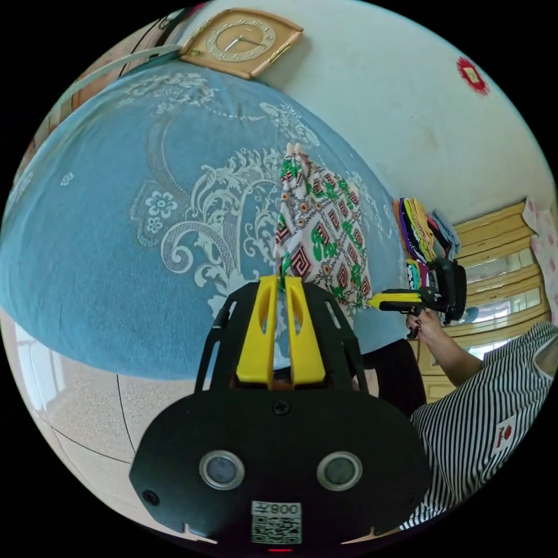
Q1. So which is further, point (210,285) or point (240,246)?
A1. Point (240,246).

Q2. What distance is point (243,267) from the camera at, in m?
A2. 0.265 m.

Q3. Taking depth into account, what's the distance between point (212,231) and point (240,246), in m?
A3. 0.053 m.

